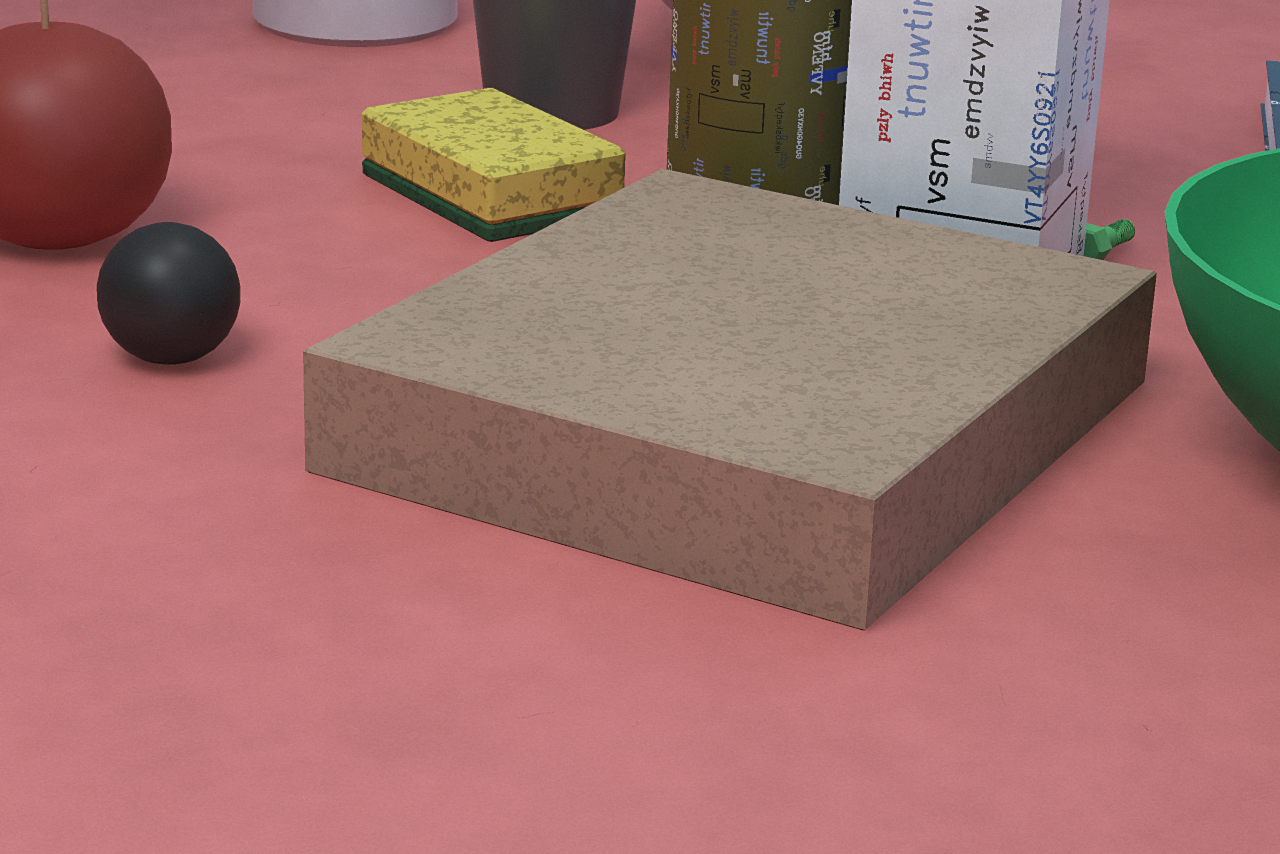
- closest to lens, the box at (735, 388) or the spot at pixel (354, 283): The box at (735, 388).
- the box at (735, 388) ↔ the spot at pixel (1214, 389) distance: 7 inches.
- spatial distance the spot at pixel (394, 822) to the ball at (168, 293): 10 inches.
- the bolt at (1107, 238) distance from lens: 37 inches.
